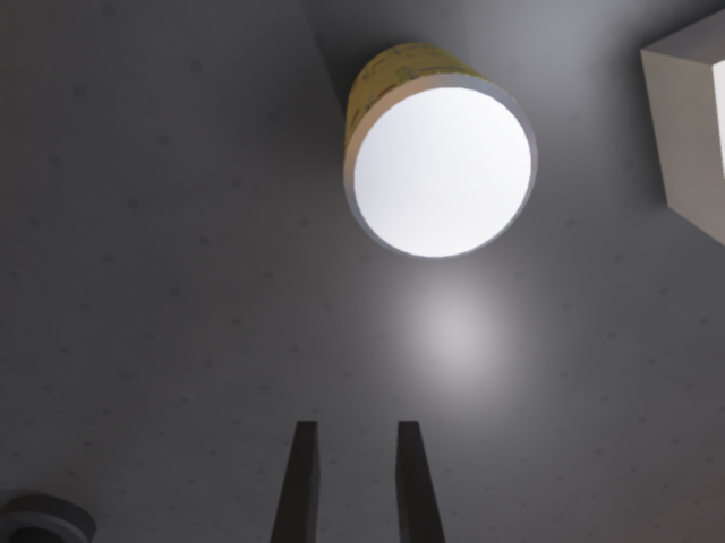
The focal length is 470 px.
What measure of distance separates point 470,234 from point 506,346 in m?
0.20

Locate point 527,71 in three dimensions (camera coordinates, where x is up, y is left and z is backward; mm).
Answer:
(111, -91, -262)

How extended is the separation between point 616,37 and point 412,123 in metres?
0.16

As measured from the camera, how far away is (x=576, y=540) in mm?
504

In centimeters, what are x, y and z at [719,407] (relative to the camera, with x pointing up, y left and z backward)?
(-11.6, -30.4, -40.2)

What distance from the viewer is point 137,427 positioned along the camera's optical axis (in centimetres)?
40.4

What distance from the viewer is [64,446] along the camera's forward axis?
416 millimetres

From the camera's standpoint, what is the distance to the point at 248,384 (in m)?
0.38

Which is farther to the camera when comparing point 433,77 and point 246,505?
point 246,505

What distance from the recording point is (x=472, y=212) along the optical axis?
0.607 feet

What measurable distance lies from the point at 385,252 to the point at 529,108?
0.407 feet

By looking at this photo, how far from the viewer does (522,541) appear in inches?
19.83

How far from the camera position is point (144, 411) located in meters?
0.39

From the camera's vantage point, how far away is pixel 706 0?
0.24 m

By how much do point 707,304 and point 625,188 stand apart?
0.12m

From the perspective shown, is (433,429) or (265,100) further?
(433,429)

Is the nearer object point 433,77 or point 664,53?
point 433,77
